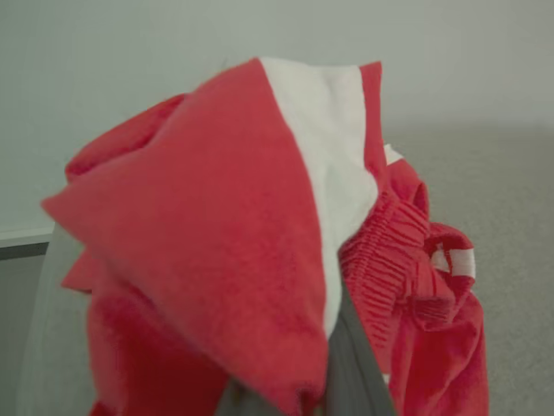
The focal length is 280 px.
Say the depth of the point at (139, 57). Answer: It's roughly 33.0 cm from the lens.
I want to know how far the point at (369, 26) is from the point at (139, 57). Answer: Straight line: 26.3 cm.
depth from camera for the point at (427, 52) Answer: The point at (427, 52) sits about 36.6 cm away.
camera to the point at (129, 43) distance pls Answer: Looks like 31.8 cm.
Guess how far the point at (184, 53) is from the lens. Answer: Looks like 33.3 cm.
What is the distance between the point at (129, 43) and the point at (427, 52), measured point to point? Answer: roughly 35.9 cm
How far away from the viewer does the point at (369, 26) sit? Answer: 33.7 cm from the camera.
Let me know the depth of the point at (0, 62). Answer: Close to 30.9 cm.
